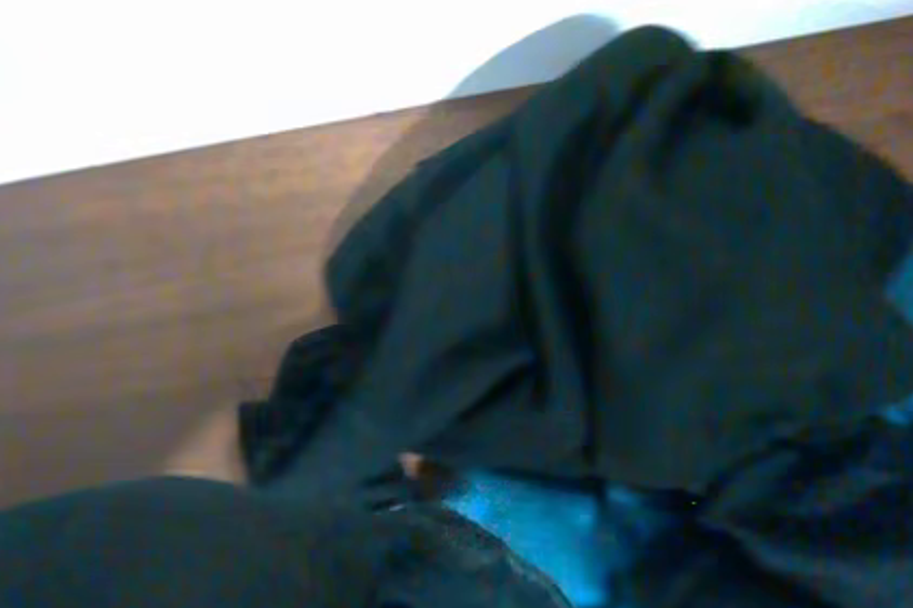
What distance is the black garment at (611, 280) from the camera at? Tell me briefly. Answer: From where the picture was taken, the black garment at (611, 280) is about 0.263 meters away.
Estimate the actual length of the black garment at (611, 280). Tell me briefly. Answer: The estimate for the length of the black garment at (611, 280) is 0.265 meters.
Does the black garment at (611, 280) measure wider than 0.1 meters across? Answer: Yes
